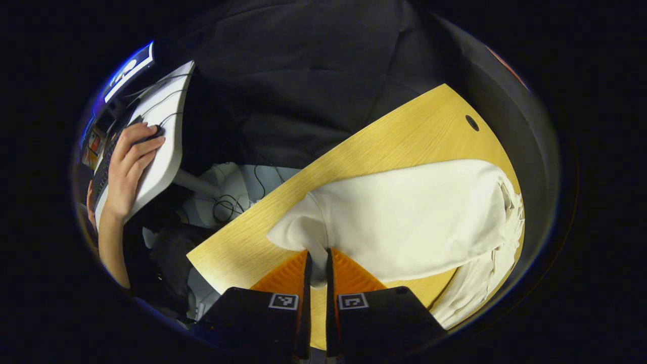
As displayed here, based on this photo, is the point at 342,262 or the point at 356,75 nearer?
the point at 342,262

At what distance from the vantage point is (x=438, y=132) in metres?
0.226

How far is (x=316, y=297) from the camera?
0.136m

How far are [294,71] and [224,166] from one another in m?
0.797

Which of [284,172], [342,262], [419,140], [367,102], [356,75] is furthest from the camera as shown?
[284,172]

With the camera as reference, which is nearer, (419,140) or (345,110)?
(419,140)

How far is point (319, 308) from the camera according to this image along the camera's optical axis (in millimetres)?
131

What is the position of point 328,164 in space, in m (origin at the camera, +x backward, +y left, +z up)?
(-0.180, -0.007, 0.028)

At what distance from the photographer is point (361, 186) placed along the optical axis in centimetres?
17.3

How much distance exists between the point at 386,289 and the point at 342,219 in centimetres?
9.9

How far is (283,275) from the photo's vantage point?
0.094m

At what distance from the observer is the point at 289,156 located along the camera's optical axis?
3.146 ft

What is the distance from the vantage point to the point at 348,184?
17.1 cm

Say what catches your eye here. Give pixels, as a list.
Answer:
- white side desk (167, 146)

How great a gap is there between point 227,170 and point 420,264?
108.8 cm

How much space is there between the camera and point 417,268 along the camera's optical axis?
0.486ft

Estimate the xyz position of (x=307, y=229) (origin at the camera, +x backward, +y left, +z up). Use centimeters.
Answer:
(-14.5, 1.4, -4.6)

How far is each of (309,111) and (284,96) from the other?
0.151 metres
